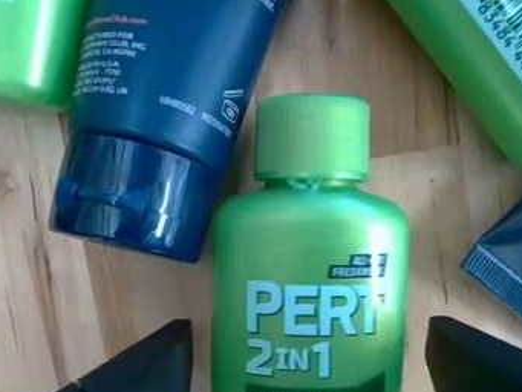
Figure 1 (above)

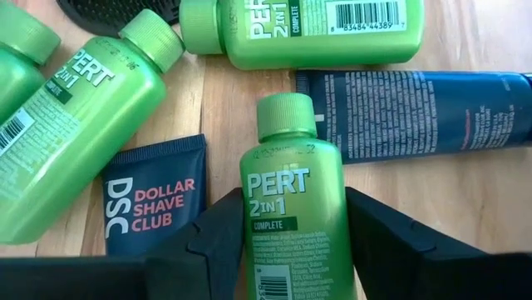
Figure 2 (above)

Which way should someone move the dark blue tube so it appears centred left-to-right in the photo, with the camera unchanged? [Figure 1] Right.
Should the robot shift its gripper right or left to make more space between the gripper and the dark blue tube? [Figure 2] Left.
